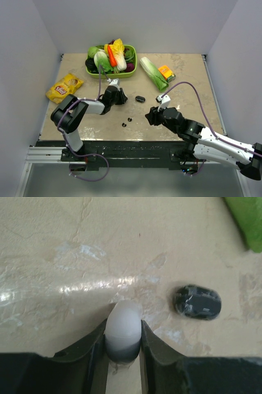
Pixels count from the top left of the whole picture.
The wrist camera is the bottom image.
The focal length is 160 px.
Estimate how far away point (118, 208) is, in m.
0.16
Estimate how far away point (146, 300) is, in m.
0.17
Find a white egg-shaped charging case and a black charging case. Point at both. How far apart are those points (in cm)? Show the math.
White egg-shaped charging case: pixel (124, 321), depth ≈ 10.2 cm
Black charging case: pixel (198, 301), depth ≈ 17.6 cm
Offset in the image plane ≈ 7.9 cm
Depth offset = 17.6 − 10.2 = 7.4 cm
Distance = √(offset in the image plane² + depth offset²) = √(7.9² + 7.4²) = 10.8 cm
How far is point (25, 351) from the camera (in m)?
0.12
